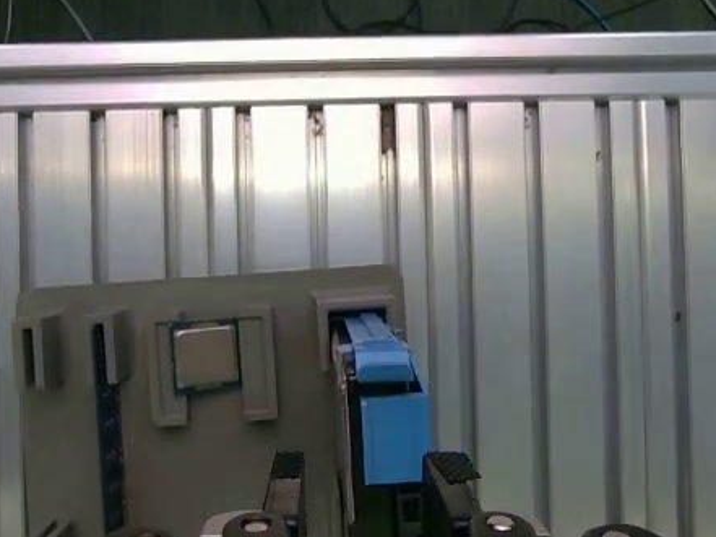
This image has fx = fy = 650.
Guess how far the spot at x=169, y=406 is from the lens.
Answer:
33.3 cm.
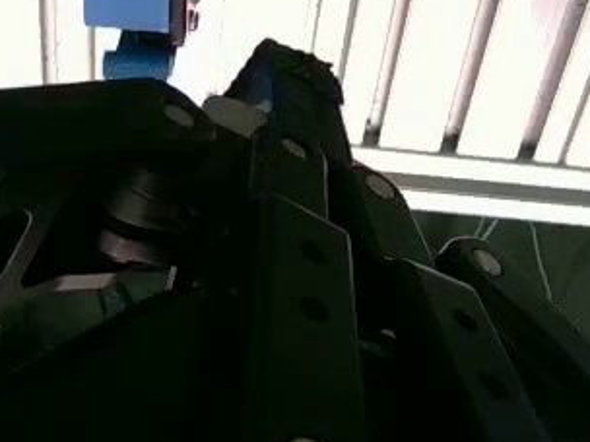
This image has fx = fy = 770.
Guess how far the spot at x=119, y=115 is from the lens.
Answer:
10.3 cm.
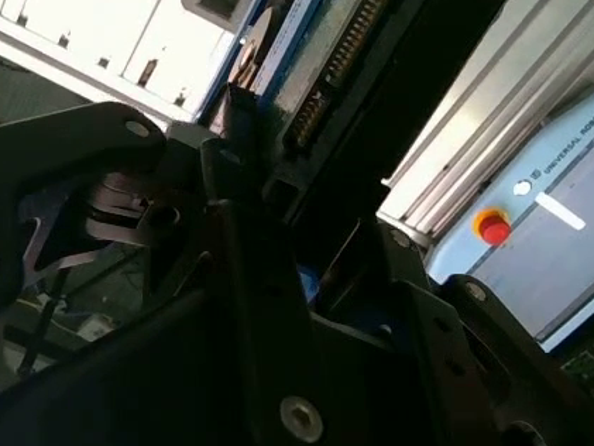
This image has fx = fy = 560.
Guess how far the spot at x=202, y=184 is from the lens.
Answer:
10.8 cm.
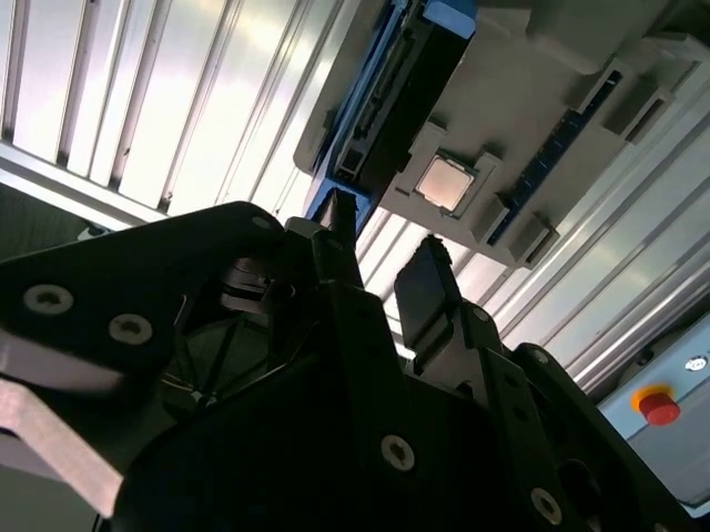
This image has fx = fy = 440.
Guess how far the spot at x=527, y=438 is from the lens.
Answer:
7.8 cm.
